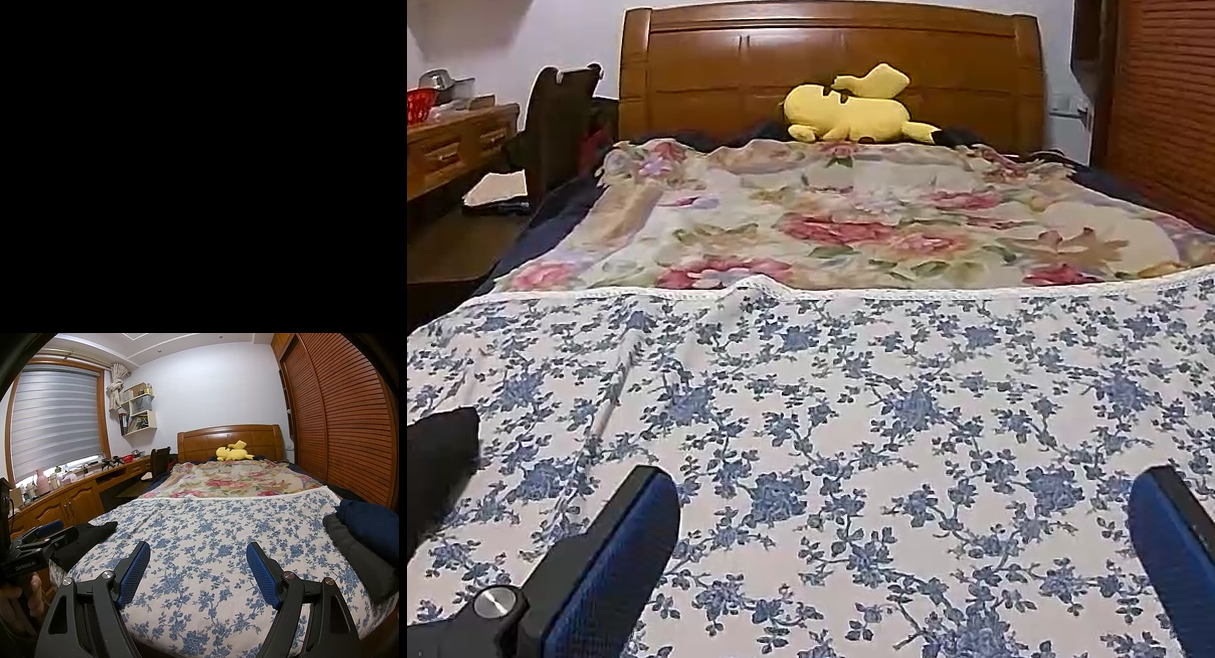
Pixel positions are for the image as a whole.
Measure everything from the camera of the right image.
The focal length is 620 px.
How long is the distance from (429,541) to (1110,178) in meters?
1.679

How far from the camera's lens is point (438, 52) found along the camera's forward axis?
1837mm

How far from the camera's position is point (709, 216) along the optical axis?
4.145ft

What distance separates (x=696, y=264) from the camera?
0.984m

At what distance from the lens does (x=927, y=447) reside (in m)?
0.522

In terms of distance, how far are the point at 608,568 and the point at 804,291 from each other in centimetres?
78.1

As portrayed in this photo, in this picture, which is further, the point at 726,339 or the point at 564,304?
the point at 564,304

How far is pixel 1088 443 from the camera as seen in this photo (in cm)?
51.1

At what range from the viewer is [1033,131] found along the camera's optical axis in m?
1.964

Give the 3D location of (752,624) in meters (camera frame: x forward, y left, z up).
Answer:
(0.344, 0.039, -0.177)

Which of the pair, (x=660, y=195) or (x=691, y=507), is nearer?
(x=691, y=507)

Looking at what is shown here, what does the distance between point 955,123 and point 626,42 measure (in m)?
1.136

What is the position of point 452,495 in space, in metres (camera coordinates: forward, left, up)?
(0.454, 0.311, -0.141)

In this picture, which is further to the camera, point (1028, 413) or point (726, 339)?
point (726, 339)

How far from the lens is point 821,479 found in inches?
19.21

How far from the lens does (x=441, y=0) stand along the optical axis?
5.735 ft

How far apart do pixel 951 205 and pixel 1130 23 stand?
83.9 centimetres
